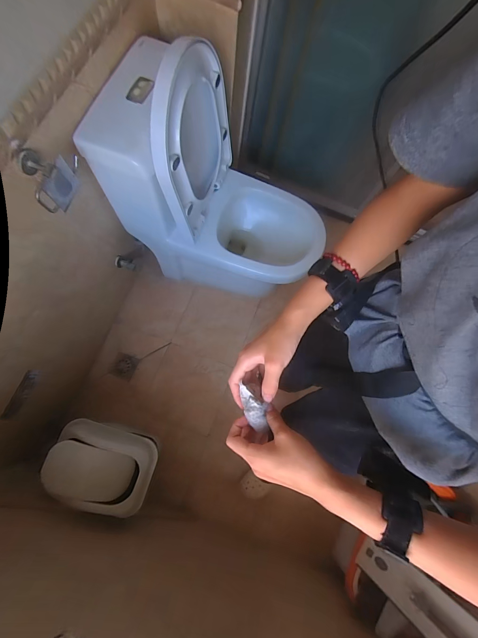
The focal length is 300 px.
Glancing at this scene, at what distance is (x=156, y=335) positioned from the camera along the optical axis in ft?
4.249

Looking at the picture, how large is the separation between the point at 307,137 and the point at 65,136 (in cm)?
106.7

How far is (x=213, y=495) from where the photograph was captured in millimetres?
1139

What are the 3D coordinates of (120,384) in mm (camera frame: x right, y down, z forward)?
(-482, 266, 1210)

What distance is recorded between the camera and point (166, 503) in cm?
108.9

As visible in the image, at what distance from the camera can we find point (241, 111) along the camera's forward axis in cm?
119.7

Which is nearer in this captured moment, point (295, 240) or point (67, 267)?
point (67, 267)

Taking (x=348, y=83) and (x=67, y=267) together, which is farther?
(x=348, y=83)

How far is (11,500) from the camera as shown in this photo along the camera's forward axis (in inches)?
29.88

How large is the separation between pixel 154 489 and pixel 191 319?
2.265 feet

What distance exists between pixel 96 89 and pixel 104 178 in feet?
0.633

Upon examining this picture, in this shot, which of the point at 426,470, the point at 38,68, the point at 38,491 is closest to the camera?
the point at 426,470

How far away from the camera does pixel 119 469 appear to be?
0.808 metres

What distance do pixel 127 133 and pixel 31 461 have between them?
0.979 m

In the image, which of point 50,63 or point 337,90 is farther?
point 337,90

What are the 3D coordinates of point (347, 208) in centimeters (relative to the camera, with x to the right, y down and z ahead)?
(54.7, -55.5, 149.8)

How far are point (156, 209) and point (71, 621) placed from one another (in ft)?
2.955

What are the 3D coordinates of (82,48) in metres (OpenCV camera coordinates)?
(-0.323, -0.559, 0.615)

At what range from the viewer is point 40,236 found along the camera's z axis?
2.322 feet

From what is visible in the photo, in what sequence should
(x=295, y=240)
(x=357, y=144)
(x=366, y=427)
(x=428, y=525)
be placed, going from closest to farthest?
(x=428, y=525)
(x=366, y=427)
(x=295, y=240)
(x=357, y=144)

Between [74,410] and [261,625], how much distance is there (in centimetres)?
84.3

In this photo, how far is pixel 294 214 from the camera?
1.137 metres

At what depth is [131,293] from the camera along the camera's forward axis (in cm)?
130.4
